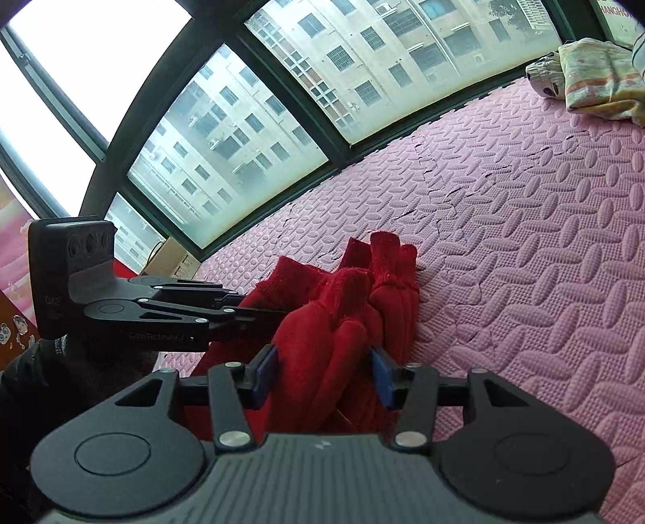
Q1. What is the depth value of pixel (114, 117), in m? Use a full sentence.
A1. In camera coordinates, pixel (114, 117) has a depth of 0.653m.

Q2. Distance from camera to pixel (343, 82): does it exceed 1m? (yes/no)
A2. No.

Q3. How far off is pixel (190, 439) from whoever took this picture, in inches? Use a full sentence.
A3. Pixel (190, 439) has a depth from the camera of 2.1in.

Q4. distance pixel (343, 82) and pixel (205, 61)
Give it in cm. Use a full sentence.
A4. Taking depth into account, pixel (343, 82) and pixel (205, 61) are 31.0cm apart.

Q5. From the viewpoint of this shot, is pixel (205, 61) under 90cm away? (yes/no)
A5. Yes.

